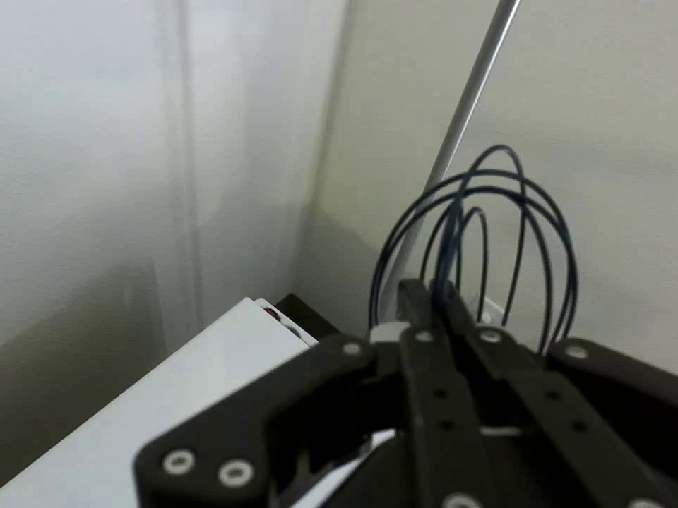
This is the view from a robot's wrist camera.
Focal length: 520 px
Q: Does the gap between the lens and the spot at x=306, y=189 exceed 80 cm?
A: Yes.
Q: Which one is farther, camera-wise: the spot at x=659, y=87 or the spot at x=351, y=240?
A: The spot at x=351, y=240.
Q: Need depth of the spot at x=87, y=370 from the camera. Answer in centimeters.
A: 85.1 cm.
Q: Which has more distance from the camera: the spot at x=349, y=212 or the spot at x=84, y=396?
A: The spot at x=349, y=212.
